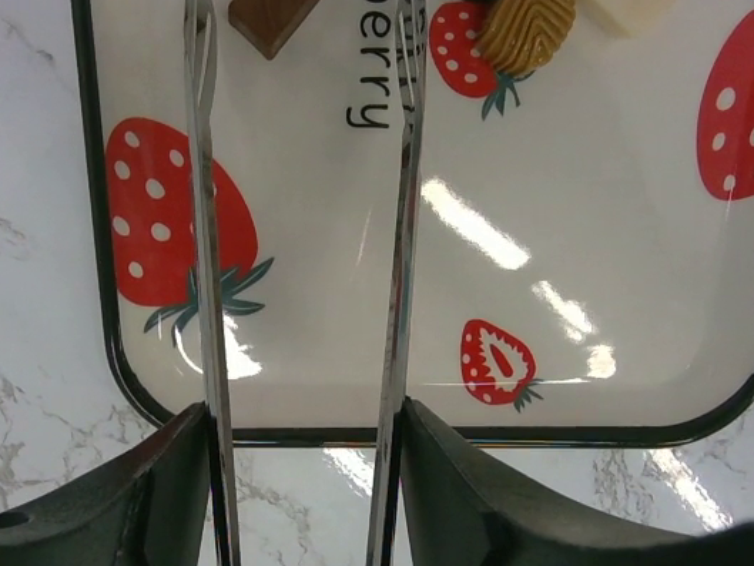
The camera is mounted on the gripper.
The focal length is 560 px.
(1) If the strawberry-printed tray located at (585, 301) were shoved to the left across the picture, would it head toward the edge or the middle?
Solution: The middle
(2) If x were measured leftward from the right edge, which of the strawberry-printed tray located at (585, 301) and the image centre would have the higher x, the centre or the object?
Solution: The centre
